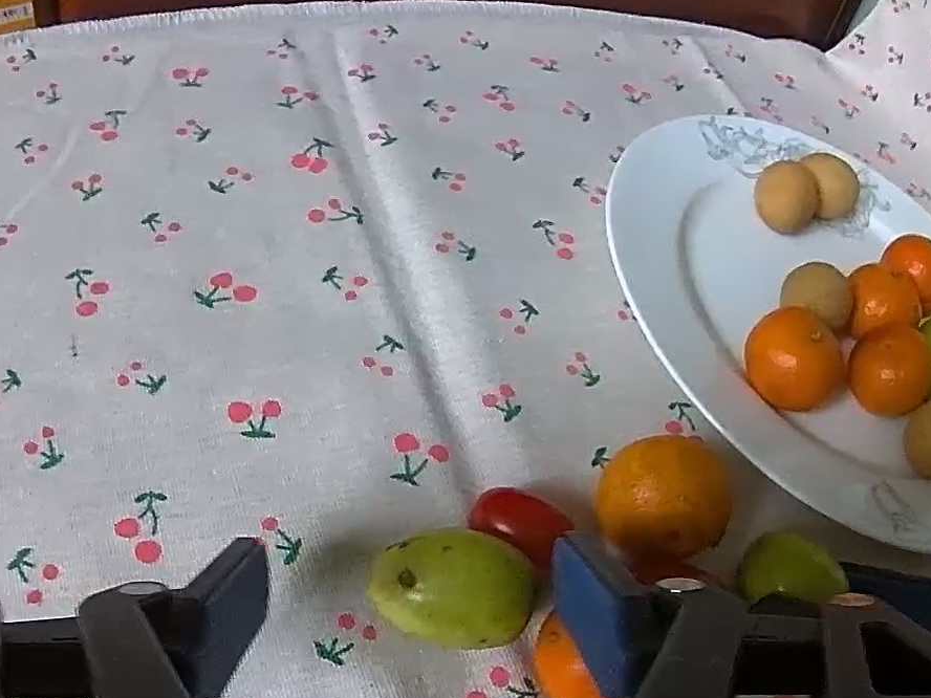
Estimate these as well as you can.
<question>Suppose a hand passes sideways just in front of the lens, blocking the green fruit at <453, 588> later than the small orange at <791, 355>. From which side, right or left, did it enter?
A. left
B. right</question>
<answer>B</answer>
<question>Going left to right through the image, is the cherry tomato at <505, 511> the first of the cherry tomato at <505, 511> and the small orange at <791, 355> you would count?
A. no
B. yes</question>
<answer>B</answer>
